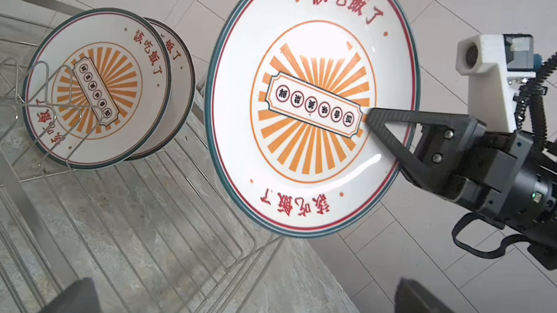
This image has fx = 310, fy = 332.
Operator: Sliding the dish rack located at (139, 225) straight sideways out of the frame, which way is the longer trip, left or right?
Robot: right
Operator: Suppose a half-photo thumbnail must exclude the part of the dish rack located at (139, 225). Which half, right or left, should it show?
Robot: right
